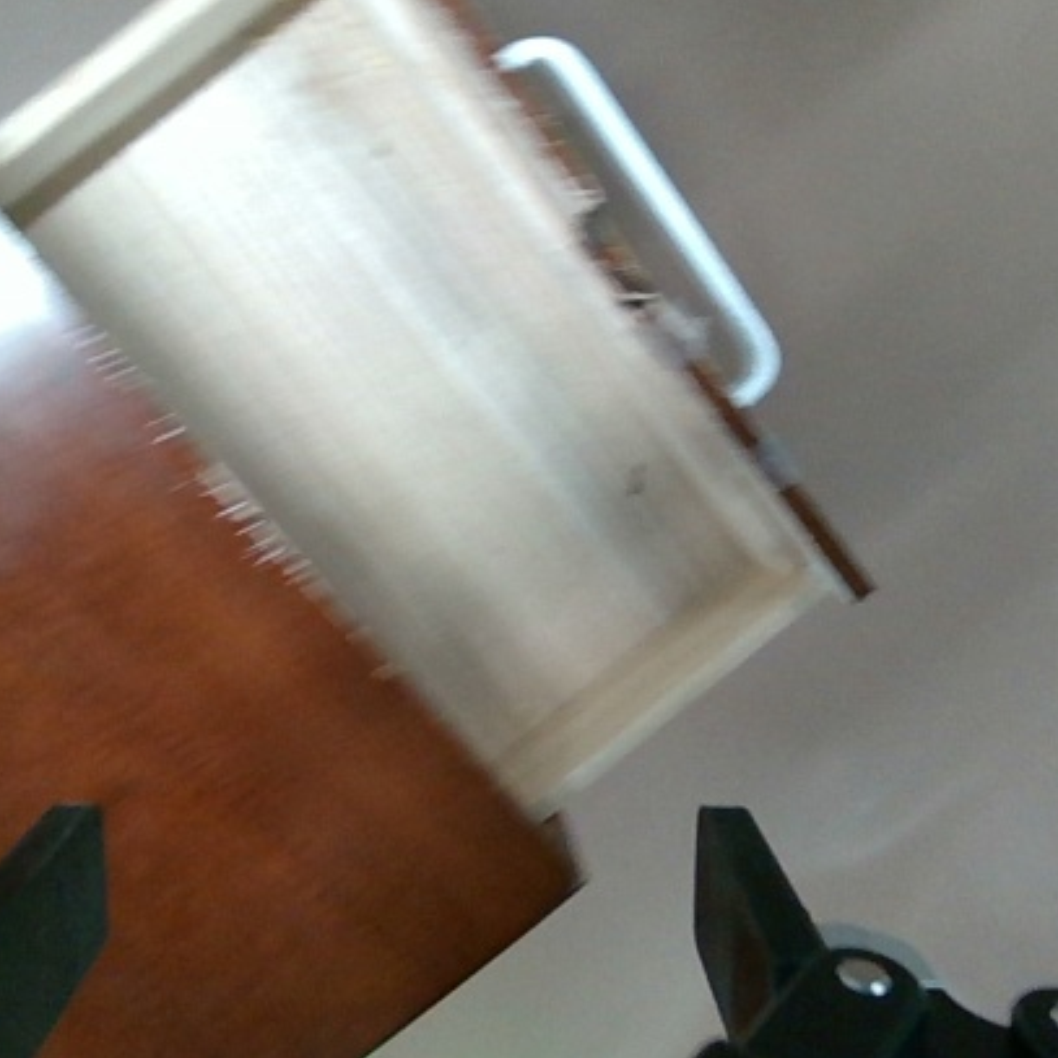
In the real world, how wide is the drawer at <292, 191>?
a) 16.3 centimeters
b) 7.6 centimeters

a) 16.3 centimeters

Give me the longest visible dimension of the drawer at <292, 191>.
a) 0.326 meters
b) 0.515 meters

a) 0.326 meters

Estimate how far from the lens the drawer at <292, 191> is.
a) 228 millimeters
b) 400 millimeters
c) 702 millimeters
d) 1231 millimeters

b) 400 millimeters

